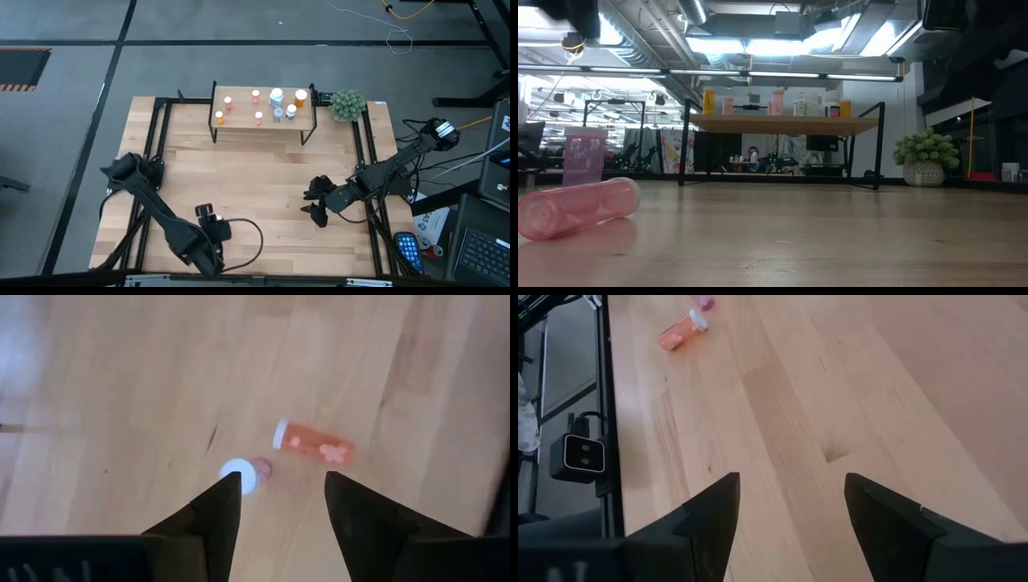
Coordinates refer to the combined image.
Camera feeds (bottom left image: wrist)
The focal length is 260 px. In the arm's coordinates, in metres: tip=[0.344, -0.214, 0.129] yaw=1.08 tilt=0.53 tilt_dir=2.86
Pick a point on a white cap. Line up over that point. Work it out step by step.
White cap: at (279, 434)
Where the gripper would land: (286, 485)
Offset right in the image ≈ -0.005 m
Offset up in the image ≈ 0.050 m
Image right, in the arm's axes = (cos(yaw), sin(yaw)) = (cos(1.08), sin(1.08)) = (0.471, 0.882)
Image up, in the arm's axes = (-sin(yaw), cos(yaw)) = (-0.882, 0.471)
Move = offset right · image right + offset up · image up = -0.005 · (0.471, 0.882) + 0.050 · (-0.882, 0.471) = (-0.046, 0.019) m
New position = tip + move = (0.344, -0.214) + (-0.046, 0.019) = (0.298, -0.195) m
Length of the move = √((-0.046)² + 0.019²) = 0.050 m
Already lined up (within 0.02 m)? 0.050 ≥ 0.02, so no
